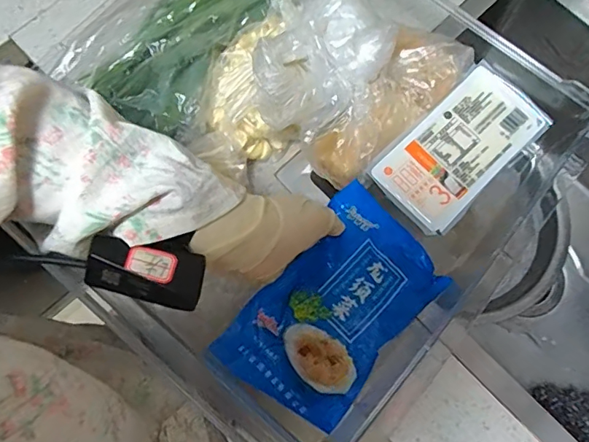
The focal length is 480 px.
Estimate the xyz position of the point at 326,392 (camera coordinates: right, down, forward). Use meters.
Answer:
(0.028, 0.150, 0.417)

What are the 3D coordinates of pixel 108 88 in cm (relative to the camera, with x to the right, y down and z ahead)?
(-16.8, -11.9, 43.1)

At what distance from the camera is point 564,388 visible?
65.2cm

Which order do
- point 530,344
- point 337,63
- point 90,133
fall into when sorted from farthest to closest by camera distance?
1. point 530,344
2. point 337,63
3. point 90,133

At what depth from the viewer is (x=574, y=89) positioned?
16.87 inches

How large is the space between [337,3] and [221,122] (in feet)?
0.490

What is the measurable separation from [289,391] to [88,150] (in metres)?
0.265

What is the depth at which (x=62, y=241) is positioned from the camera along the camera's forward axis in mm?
275

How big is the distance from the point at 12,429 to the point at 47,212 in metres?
0.138

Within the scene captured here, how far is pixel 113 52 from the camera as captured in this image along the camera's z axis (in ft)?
1.385

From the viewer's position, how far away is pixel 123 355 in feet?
1.191

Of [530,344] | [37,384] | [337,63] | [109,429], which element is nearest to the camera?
[37,384]

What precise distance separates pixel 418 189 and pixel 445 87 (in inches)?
4.31

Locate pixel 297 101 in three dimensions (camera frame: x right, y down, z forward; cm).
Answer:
(0.3, -10.0, 39.7)

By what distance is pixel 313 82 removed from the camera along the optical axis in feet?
1.350

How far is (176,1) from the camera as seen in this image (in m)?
0.435

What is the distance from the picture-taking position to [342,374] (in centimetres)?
41.0

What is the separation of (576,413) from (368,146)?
18.67 inches

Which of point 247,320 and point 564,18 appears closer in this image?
point 247,320

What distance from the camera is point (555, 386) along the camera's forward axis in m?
0.648

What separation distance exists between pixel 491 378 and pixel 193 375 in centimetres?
28.8

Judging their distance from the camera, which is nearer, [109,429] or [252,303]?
[109,429]

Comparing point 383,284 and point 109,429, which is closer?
point 109,429
